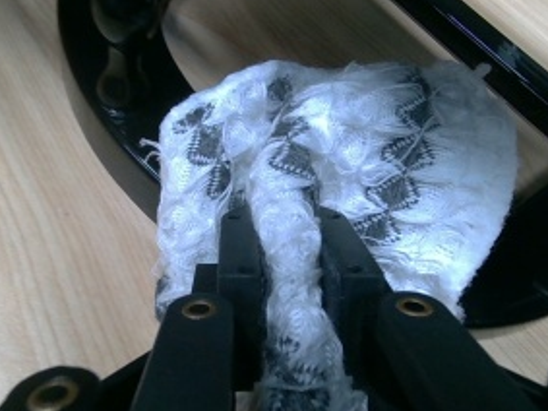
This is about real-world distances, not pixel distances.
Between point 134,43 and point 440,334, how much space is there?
5.51 inches

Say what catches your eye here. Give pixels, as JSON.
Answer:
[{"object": "base ring", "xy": [107, 86]}]

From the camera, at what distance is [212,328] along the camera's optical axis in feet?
0.207

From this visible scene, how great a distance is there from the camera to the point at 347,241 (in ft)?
0.279

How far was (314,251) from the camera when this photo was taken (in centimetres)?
8.6

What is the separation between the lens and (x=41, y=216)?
4.77 inches

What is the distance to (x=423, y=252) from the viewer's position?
3.94 inches

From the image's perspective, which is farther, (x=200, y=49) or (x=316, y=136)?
(x=200, y=49)

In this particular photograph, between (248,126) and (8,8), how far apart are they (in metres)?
0.134

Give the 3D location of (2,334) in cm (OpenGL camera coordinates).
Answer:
(-6.9, -3.3, -10.1)

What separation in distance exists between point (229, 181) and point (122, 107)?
64mm

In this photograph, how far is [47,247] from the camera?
0.117 metres

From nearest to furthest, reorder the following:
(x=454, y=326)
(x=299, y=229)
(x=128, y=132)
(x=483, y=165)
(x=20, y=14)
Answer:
(x=454, y=326), (x=299, y=229), (x=483, y=165), (x=128, y=132), (x=20, y=14)

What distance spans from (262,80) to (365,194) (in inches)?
1.47

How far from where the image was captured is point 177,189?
0.311 feet

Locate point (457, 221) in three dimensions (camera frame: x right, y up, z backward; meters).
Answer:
(0.043, -0.004, -0.102)

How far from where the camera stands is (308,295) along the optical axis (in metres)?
0.081

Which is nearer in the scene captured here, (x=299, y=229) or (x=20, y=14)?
(x=299, y=229)
